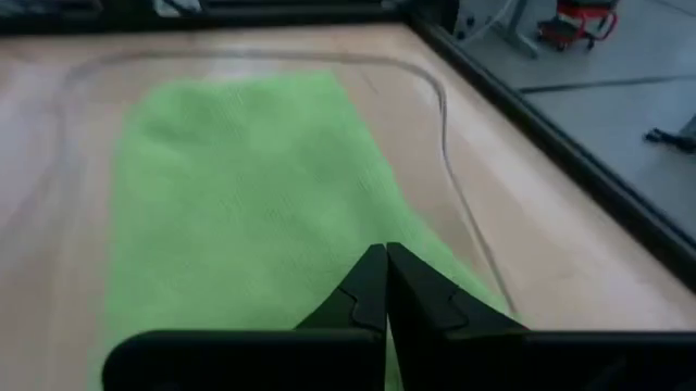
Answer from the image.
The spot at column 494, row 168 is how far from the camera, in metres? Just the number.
0.301

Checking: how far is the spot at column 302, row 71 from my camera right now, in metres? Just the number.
0.389

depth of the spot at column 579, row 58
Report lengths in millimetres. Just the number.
2665

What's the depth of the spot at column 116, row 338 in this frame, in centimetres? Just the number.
17.4

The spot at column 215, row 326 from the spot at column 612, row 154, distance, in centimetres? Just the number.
225.2

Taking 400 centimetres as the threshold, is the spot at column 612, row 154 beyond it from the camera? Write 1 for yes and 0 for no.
0

